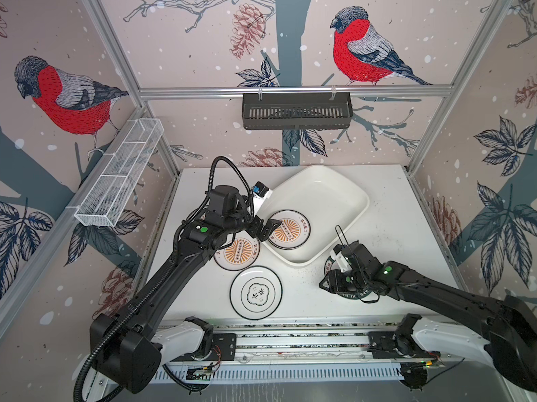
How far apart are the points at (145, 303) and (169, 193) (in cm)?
87.4
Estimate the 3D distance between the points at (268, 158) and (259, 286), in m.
0.612
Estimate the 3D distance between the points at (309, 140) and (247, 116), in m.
0.346
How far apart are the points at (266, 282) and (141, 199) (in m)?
0.607
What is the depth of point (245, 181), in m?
0.641
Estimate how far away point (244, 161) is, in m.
1.246
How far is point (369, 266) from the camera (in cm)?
64.8
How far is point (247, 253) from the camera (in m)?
0.949
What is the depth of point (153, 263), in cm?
93.6
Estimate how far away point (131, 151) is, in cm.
87.0
